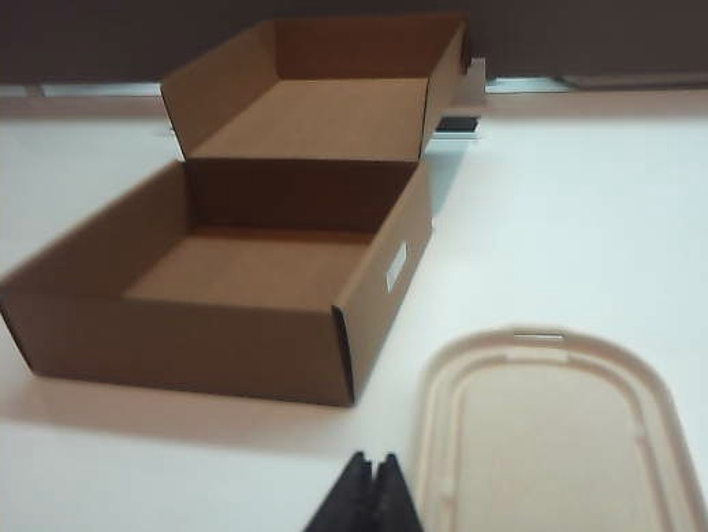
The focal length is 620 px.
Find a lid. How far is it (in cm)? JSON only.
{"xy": [552, 457], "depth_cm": 29.1}
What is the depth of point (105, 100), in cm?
88.1
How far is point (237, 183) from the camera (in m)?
0.49
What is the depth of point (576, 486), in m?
0.28
